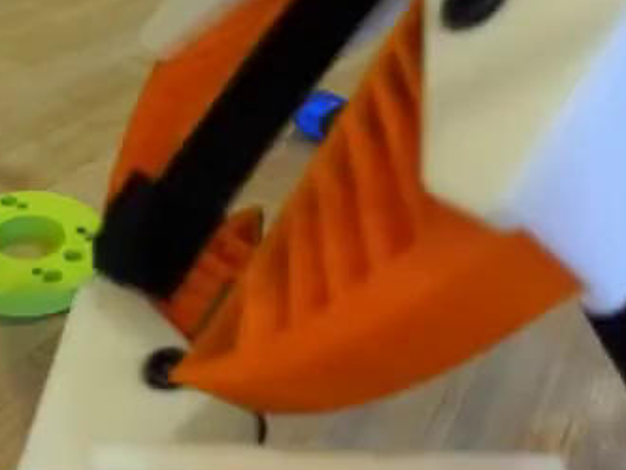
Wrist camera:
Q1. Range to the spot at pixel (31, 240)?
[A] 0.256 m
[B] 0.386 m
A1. B

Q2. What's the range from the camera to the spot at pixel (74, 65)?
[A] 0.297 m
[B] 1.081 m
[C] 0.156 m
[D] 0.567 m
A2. D

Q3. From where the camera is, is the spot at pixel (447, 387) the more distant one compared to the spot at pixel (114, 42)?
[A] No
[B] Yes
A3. A

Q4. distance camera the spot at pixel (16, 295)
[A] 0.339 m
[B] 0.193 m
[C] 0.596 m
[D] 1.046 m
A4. A

